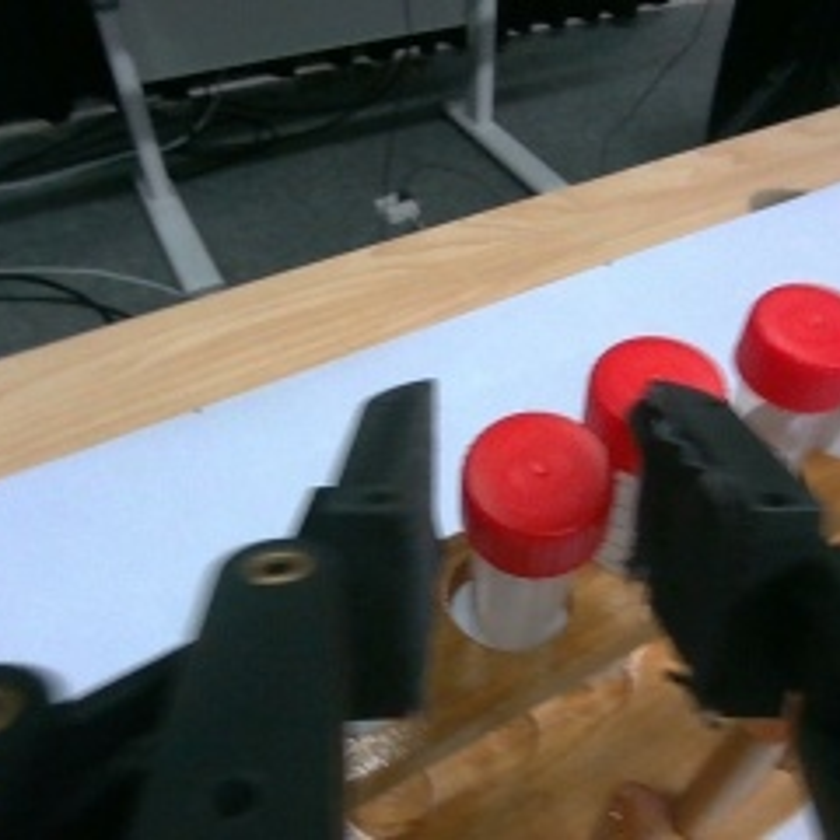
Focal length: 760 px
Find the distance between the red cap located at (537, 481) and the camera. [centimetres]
8.6 centimetres.
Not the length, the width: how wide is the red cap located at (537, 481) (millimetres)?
16 millimetres.
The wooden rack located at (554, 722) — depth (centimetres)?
19.3 centimetres.
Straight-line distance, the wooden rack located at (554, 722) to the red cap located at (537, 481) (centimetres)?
12.9 centimetres.
